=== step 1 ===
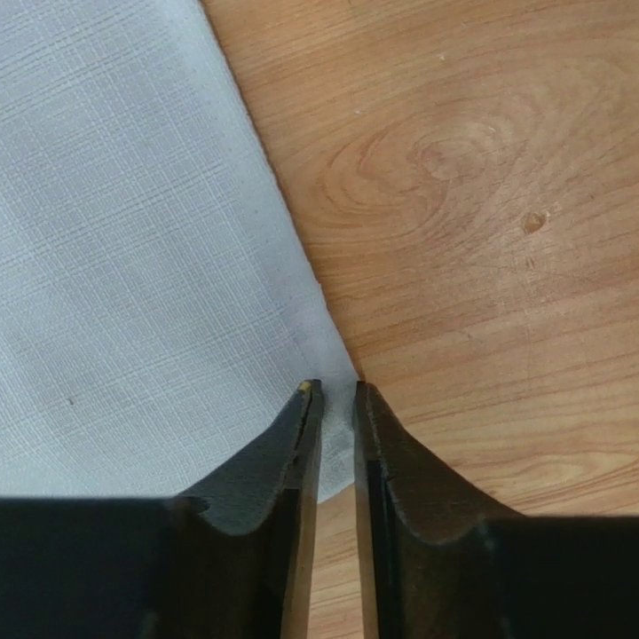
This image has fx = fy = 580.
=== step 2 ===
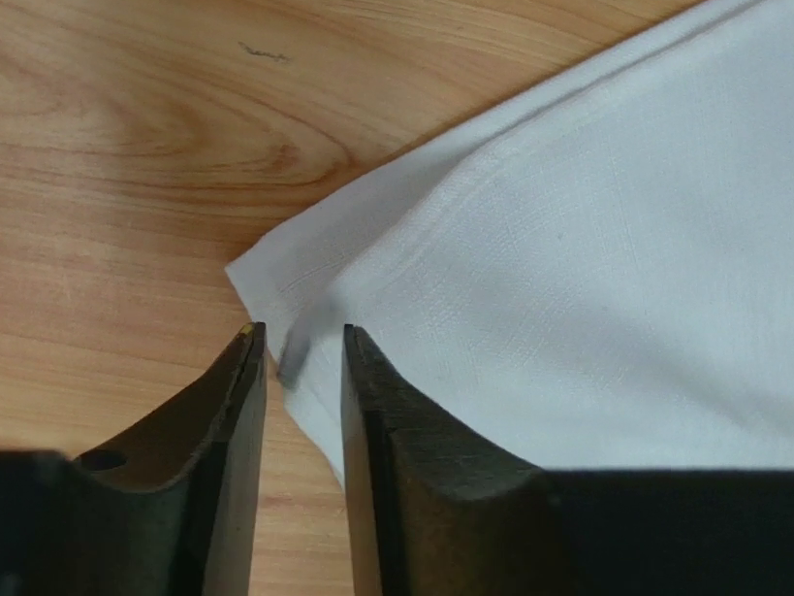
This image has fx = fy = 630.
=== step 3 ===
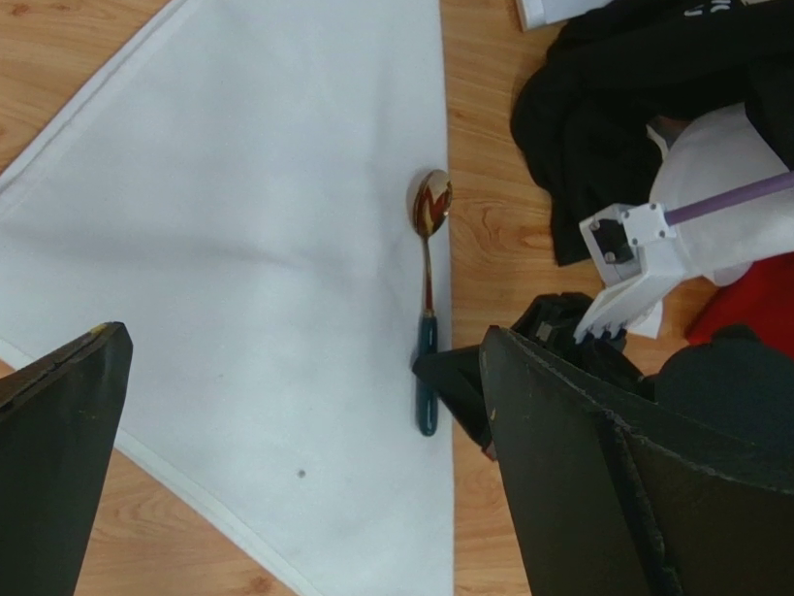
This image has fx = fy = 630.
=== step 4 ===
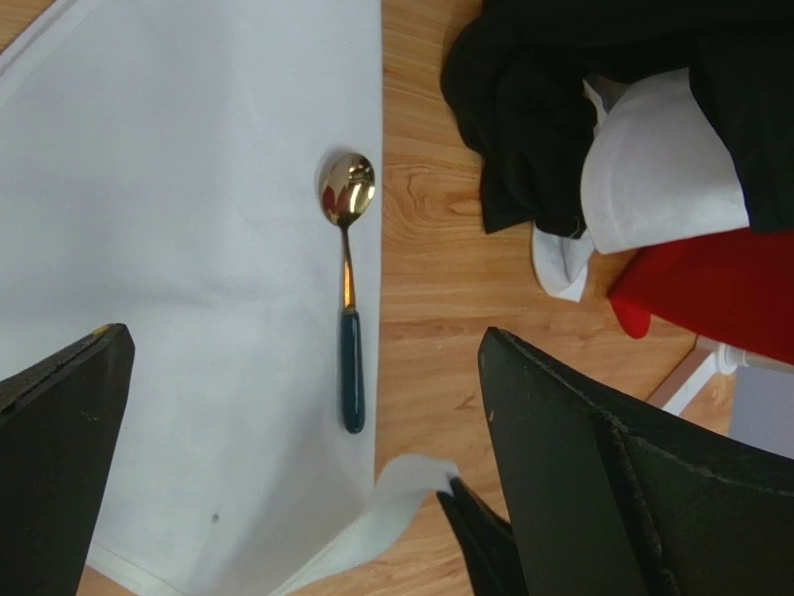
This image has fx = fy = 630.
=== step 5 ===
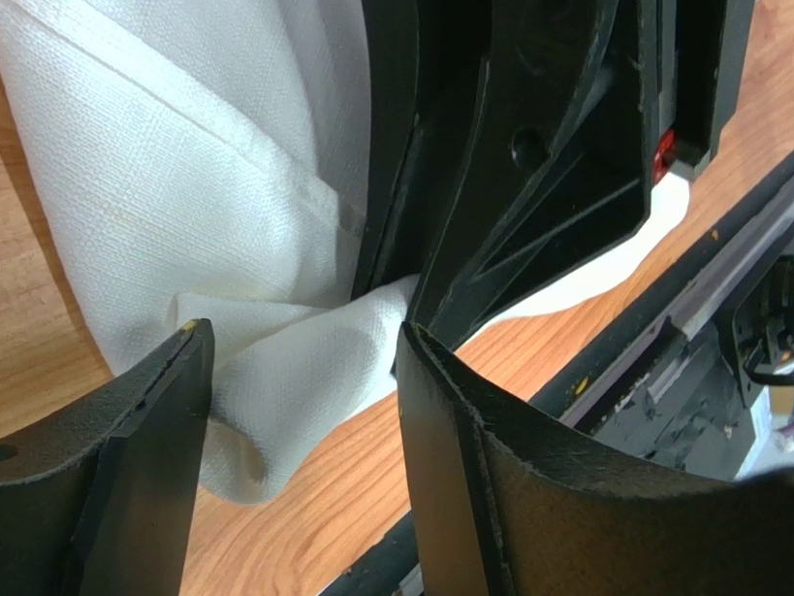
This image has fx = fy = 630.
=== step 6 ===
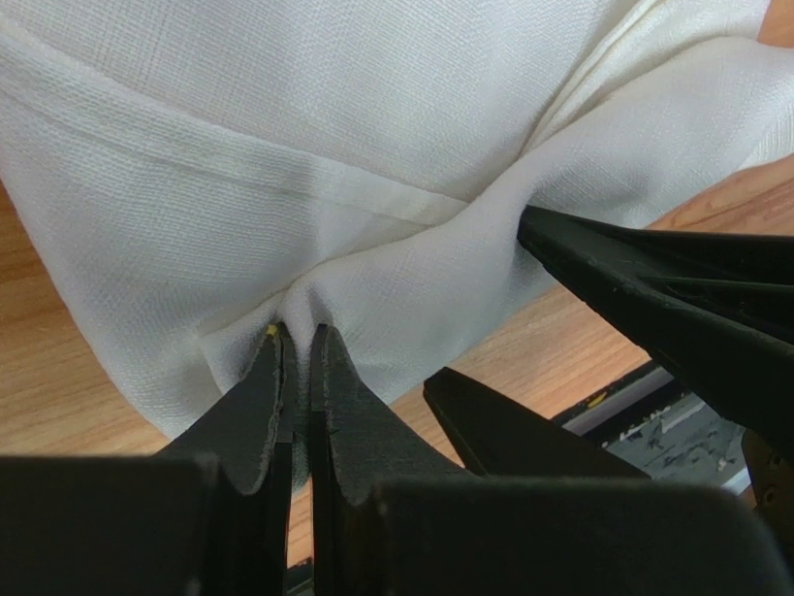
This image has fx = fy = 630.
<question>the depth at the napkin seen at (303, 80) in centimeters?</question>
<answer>about 13.3 cm</answer>
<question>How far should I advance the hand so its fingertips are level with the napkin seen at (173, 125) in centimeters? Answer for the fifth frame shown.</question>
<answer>about 4.3 cm</answer>
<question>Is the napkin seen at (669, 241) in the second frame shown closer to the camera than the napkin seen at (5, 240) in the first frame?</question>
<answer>no</answer>
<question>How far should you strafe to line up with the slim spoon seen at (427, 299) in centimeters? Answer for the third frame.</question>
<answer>8.5 cm right</answer>
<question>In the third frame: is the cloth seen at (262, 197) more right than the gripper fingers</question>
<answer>no</answer>
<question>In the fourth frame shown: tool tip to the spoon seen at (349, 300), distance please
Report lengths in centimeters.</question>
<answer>about 27.1 cm</answer>
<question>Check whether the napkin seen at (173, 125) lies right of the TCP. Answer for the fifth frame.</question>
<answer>no</answer>
